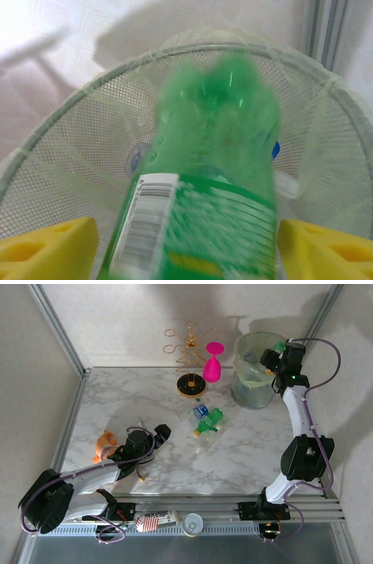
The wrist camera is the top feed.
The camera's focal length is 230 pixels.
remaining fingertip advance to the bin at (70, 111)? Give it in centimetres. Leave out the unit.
15.2

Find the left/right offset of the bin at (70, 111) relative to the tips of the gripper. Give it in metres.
0.120 left

